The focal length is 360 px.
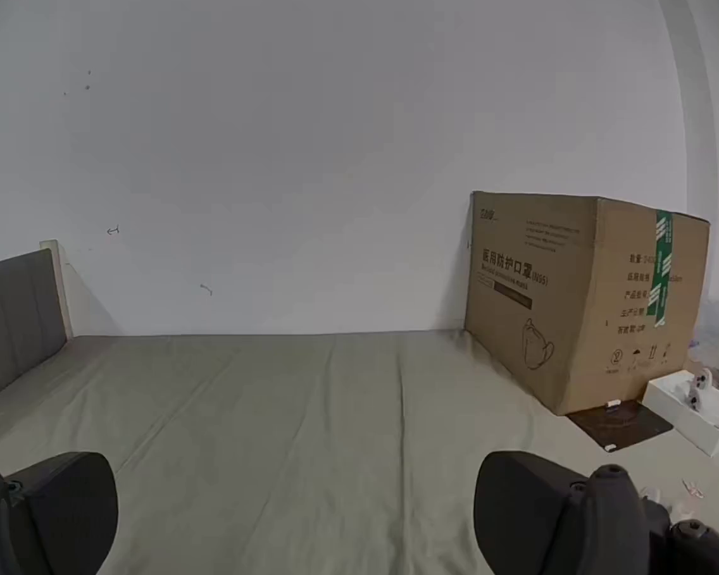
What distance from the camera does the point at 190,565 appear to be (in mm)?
345

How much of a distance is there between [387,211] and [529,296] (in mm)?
531

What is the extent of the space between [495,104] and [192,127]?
105.4 cm

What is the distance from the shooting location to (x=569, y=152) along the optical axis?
1218 mm

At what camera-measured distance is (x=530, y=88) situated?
1148mm

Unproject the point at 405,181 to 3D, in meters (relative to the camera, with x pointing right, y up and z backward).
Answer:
(0.160, 0.351, -1.175)

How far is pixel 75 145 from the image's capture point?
0.935 m

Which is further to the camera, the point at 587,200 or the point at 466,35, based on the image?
the point at 466,35

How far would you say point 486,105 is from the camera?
114.8 centimetres

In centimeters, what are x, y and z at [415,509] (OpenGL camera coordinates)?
(10.1, -34.4, -49.5)

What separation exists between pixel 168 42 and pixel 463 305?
1.416m

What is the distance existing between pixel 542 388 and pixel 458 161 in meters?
0.774

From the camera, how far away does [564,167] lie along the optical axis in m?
1.230

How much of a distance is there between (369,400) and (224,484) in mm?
397

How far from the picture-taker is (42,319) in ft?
2.873

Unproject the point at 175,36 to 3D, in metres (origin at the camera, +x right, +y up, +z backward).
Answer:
(-0.583, 0.873, -0.918)

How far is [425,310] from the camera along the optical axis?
129.5 centimetres

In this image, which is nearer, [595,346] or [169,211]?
[595,346]

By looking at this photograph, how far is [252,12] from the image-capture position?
3.114 feet

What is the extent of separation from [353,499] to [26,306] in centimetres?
111.6

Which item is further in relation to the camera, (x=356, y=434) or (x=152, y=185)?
(x=152, y=185)
